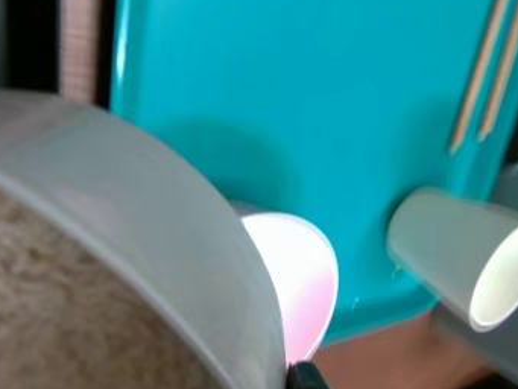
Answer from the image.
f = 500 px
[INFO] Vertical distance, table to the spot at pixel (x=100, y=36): 0 mm
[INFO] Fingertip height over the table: 156 mm
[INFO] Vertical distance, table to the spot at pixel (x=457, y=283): 73 mm
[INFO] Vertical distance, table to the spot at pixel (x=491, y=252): 85 mm
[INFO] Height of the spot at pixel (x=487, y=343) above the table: 54 mm
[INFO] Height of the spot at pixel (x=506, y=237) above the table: 86 mm
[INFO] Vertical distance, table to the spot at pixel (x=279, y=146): 0 mm
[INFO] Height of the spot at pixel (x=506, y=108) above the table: 16 mm
